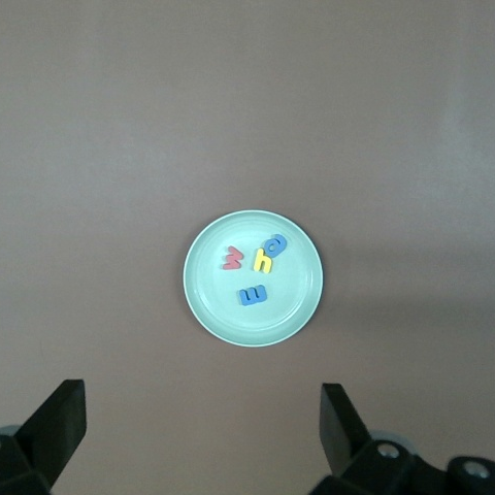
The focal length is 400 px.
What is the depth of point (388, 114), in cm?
56.1
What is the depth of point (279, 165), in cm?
57.9
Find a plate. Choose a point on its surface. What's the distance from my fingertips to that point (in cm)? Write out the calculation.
Where the fingertips would meet: at (204, 402), depth ≈ 16.4 cm
Plate: at (252, 275), depth ≈ 59.4 cm
Ahead = object depth − fingertip depth = 59.4 − 16.4 = 43.0 cm
Right of the fingertips ≈ 4.4 cm
Down from the fingertips ≈ -2.6 cm
Distance = √(ahead² + right² + down²) = √(43.0² + 4.4² + (-2.6)²) = 43.3 cm
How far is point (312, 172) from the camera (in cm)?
57.7
